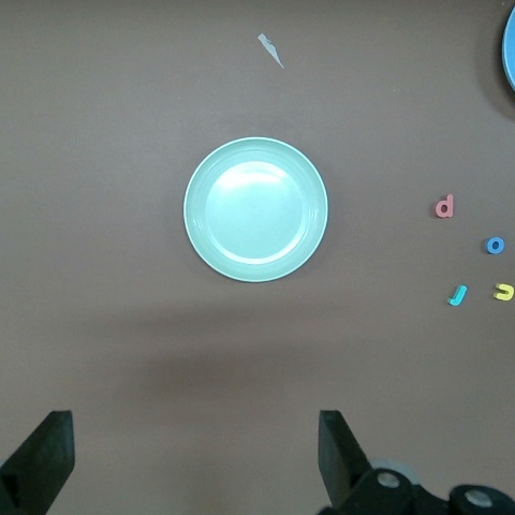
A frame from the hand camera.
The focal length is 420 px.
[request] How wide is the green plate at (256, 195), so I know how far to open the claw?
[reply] Around 19.7 centimetres across.
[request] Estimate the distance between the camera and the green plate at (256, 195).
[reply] 58.8 centimetres from the camera.
